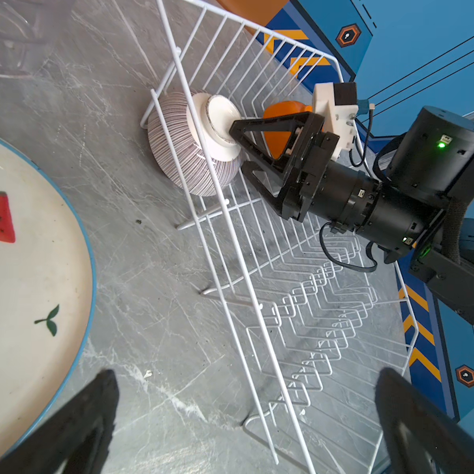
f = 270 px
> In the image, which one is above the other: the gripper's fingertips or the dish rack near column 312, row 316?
the dish rack near column 312, row 316
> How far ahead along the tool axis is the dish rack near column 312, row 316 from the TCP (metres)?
0.28
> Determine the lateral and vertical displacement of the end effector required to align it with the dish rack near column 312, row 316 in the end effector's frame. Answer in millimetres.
right 110, then down 230
